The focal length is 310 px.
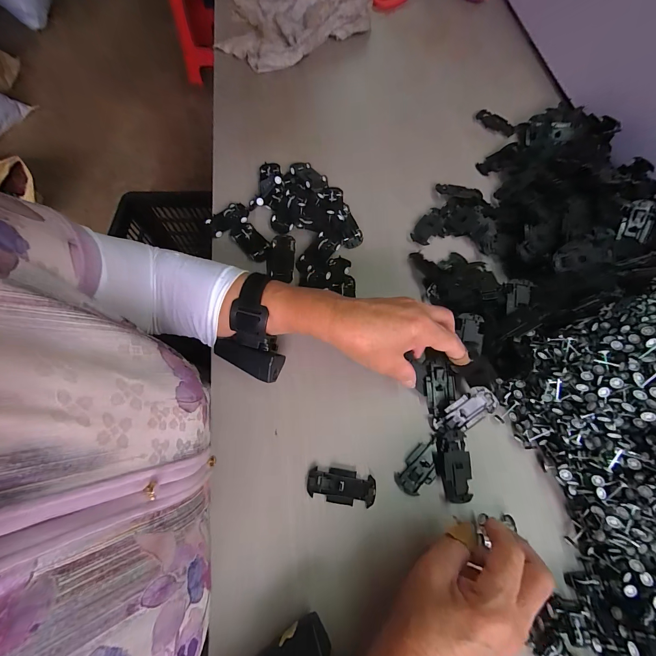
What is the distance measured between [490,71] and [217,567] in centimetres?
75.6

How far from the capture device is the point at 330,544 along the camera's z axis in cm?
28.3

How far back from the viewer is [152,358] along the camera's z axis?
0.224 meters

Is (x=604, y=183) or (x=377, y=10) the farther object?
(x=377, y=10)

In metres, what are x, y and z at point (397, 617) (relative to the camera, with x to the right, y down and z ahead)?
(0.049, 0.205, 0.220)

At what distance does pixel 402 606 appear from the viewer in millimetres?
222

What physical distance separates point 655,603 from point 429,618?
192 mm

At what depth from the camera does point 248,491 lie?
0.975ft

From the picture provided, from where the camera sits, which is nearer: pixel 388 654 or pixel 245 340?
pixel 388 654

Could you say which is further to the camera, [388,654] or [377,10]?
[377,10]

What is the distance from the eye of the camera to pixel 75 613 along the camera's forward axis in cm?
14.7

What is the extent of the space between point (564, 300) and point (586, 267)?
55mm

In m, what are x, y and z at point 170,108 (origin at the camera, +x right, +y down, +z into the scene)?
(-0.748, -1.039, 1.474)

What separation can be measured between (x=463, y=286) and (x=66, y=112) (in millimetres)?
2049

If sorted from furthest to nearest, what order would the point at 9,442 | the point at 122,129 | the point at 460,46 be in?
the point at 122,129 → the point at 460,46 → the point at 9,442

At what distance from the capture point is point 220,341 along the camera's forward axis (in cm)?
32.0

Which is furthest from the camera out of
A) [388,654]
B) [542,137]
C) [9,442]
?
[542,137]

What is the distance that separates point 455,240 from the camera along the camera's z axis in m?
0.404

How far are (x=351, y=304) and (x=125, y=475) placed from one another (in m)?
0.197

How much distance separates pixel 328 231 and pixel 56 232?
10.30 inches

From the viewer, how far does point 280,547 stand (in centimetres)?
28.1

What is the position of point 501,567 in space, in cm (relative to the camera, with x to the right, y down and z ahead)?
(11.9, 16.4, 21.2)

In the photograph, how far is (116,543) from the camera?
0.558ft
